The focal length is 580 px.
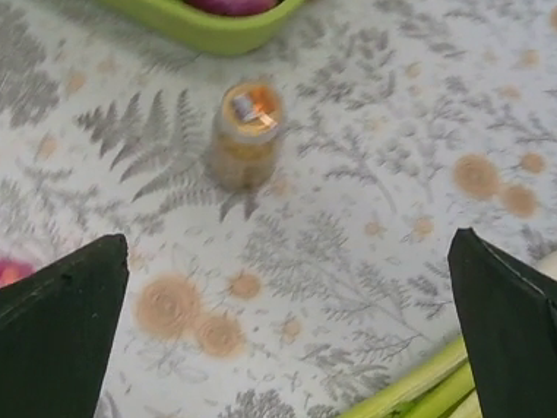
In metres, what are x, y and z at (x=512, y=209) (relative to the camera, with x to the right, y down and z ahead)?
(0.191, 0.000, 0.464)

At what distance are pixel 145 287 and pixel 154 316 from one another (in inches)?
0.85

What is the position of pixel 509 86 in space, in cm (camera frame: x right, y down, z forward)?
(20.7, -10.9, 50.2)

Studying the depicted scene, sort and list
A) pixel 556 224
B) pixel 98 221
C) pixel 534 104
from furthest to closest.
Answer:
1. pixel 534 104
2. pixel 556 224
3. pixel 98 221

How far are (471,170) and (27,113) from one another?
0.357 meters

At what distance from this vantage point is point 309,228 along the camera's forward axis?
0.439 meters

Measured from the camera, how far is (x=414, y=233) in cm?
44.8

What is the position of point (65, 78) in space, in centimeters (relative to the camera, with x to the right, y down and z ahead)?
(-16.9, -10.4, 45.4)

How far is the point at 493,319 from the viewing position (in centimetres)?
11.7

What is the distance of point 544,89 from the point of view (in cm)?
50.5

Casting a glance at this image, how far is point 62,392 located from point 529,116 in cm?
47.8

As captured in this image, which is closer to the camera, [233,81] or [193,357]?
[193,357]

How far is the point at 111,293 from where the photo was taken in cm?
13.8

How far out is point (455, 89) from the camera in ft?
1.620

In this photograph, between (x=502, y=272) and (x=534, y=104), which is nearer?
(x=502, y=272)

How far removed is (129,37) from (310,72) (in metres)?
0.154

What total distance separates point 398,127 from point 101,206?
0.801 feet

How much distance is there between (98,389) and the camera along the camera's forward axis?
0.132m

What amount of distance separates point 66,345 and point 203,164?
1.114ft

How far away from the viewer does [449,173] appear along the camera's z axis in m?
0.467

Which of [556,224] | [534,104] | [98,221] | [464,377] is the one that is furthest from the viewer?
[534,104]

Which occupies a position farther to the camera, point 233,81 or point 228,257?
point 233,81

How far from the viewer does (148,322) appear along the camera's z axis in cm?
40.5
